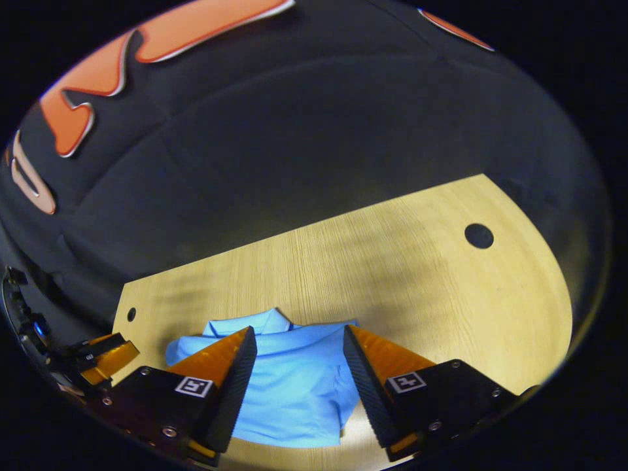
Input: I want to know how far the spot at (x=237, y=323) is from the camera. Measure in inches. Number only.
Output: 10.9
Input: camera distance: the spot at (x=281, y=168) less than the spot at (x=224, y=305)? Return a boolean.
Output: True
Input: Give me the direct distance from the spot at (x=237, y=323) to the spot at (x=182, y=337). Measure in inches. Number only.
Output: 4.4
Input: Depth of the spot at (x=234, y=388) from the viewer? Measure in inches. Number only.
Output: 2.8
Input: Does the spot at (x=400, y=225) or the spot at (x=444, y=338) sit farther from the camera?
Output: spot at (x=400, y=225)
Input: Distance from camera to the spot at (x=182, y=337): does it exceed 6 inches? Return a boolean.
Output: True
Input: Based on this photo, what's the distance between the spot at (x=444, y=338) and the spot at (x=400, y=225)? Measure in inches. Number only.
Output: 8.2
